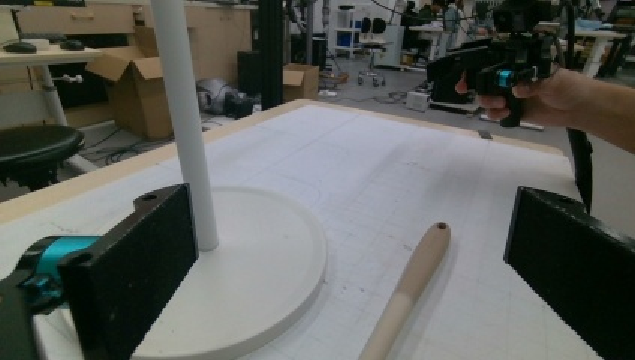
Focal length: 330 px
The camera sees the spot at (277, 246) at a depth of 28.6 centimeters.
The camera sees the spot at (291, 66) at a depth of 278.9 centimeters.
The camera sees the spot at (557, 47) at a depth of 35.6 centimeters.
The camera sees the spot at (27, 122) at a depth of 154.3 centimeters.
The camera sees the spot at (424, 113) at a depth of 291.6 centimeters.
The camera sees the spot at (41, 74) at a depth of 150.0 centimeters.
